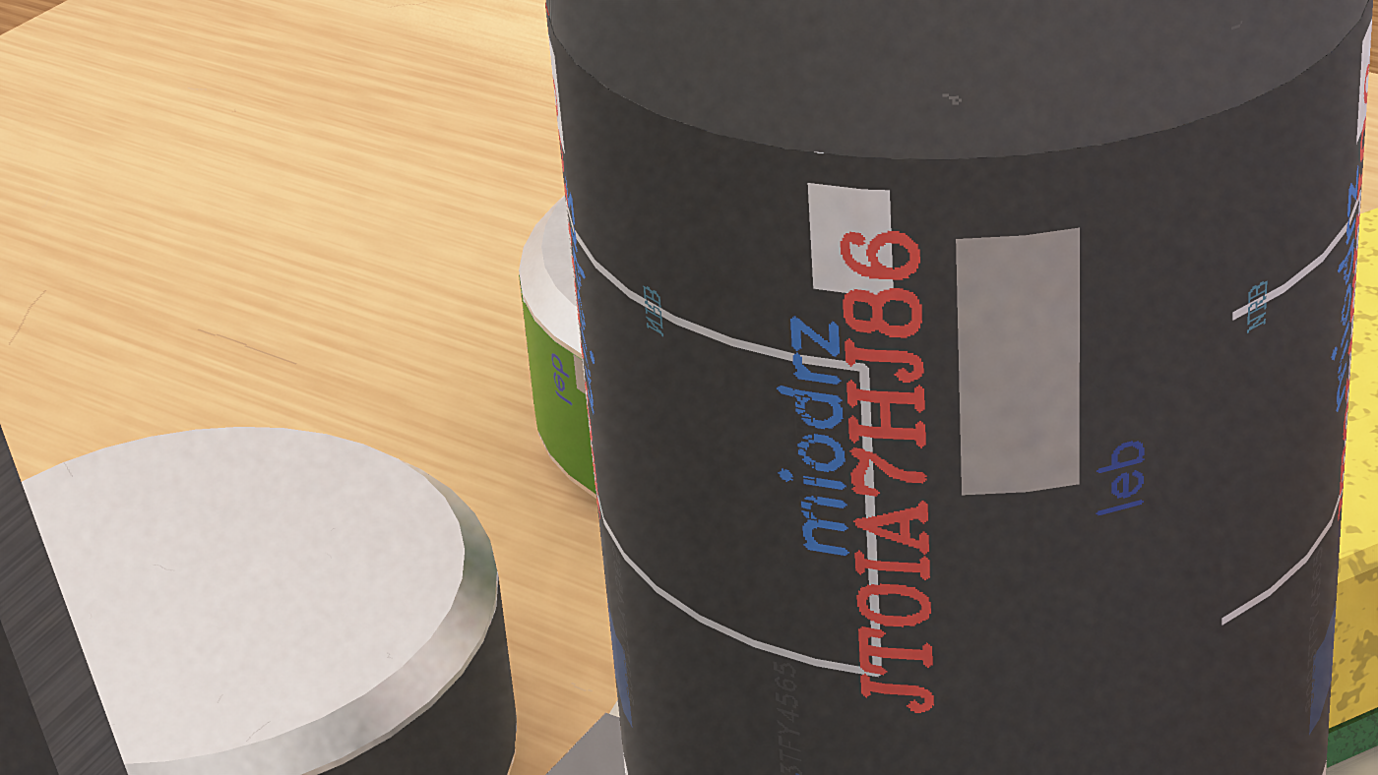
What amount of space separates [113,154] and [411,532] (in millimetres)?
208

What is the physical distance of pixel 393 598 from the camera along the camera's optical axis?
1.276ft

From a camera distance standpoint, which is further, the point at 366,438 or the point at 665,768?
the point at 366,438

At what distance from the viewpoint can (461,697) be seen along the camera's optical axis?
38.3 centimetres

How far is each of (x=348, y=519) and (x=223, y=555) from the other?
0.059 feet

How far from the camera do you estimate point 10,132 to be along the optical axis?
0.59 m

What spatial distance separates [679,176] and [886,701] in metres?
0.06

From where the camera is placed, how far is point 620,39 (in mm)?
249

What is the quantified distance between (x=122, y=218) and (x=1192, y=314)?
34.5cm

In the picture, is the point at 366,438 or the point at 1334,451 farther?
the point at 366,438

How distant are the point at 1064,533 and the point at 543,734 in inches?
6.78

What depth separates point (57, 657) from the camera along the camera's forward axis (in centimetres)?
29.9

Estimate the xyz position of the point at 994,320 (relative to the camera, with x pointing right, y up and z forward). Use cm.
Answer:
(2.6, 0.6, 24.7)

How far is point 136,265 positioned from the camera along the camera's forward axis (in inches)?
21.41

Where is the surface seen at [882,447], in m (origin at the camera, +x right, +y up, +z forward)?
(0.017, -0.005, 0.255)

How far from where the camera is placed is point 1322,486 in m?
0.28

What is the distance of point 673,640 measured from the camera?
0.28m

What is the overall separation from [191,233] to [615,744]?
20.2 cm

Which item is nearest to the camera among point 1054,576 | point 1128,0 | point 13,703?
point 1128,0

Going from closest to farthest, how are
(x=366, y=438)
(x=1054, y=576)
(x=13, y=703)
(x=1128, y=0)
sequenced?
(x=1128, y=0) → (x=1054, y=576) → (x=13, y=703) → (x=366, y=438)

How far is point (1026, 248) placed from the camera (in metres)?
0.24

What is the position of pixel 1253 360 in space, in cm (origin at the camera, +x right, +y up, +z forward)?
(5.0, 0.2, 25.8)

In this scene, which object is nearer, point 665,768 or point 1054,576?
point 1054,576
